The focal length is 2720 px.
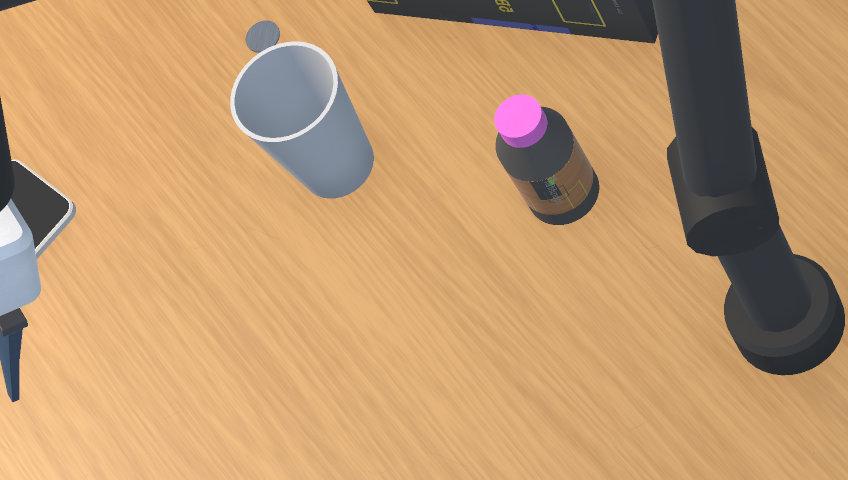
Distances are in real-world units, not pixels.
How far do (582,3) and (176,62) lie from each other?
310 mm

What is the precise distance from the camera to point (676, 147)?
58.91 inches

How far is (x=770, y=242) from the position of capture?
60.17 inches

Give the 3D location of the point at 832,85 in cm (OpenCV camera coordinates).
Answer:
(25.8, -9.7, 171.6)

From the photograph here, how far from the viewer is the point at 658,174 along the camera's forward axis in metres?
1.728

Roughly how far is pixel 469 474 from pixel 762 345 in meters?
0.201

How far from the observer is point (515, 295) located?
1722 mm

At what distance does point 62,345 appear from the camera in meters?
1.817

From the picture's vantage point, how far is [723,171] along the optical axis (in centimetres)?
144.4

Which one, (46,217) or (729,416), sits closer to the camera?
(729,416)

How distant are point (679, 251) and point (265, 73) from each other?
292mm

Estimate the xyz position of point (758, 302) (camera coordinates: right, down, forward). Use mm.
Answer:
(194, 36, 1579)

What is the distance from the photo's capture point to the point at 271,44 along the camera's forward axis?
6.140 feet

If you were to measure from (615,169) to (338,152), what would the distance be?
178 millimetres

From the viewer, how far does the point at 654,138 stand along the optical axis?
5.712 feet

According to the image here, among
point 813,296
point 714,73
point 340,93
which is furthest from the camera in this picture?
point 340,93

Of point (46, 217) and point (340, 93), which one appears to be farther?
point (46, 217)

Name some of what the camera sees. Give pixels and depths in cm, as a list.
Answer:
- cup [293,103]: 178.7 cm
- bottle [544,161]: 167.1 cm
